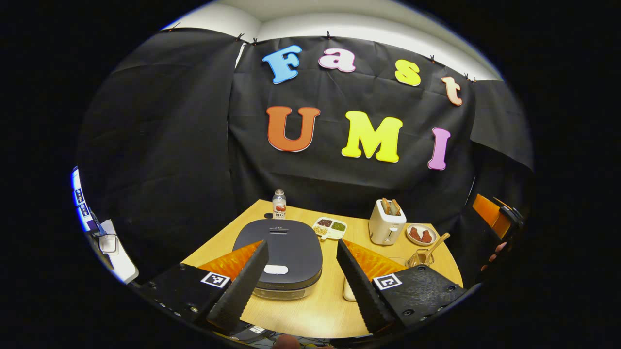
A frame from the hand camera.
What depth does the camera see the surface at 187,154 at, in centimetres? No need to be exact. 62
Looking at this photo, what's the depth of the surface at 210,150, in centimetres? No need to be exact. 75
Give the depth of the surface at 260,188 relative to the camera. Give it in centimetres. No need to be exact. 95
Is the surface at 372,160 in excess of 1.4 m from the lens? no
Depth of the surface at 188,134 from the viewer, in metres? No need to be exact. 0.59
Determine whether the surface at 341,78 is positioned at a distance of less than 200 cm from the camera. yes
